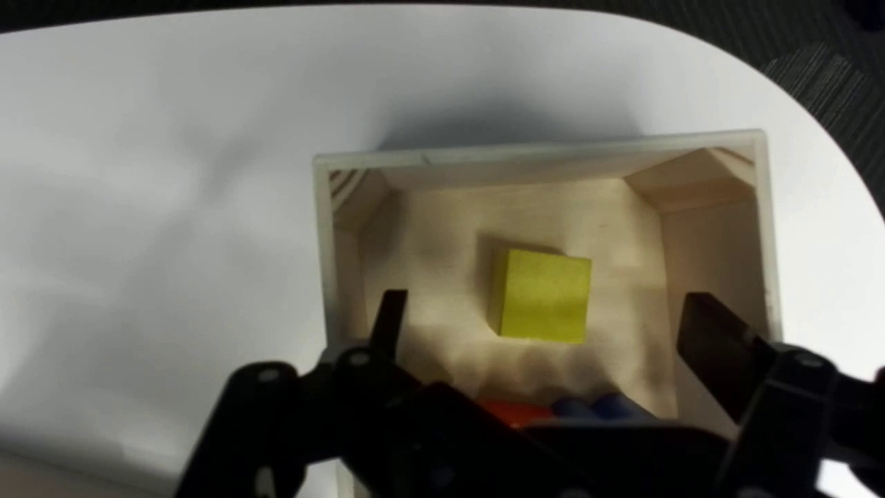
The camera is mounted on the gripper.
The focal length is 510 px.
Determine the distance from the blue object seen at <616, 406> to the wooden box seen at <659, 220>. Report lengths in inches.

Around 3.0 inches.

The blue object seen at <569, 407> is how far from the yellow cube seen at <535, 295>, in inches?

Around 2.0 inches.

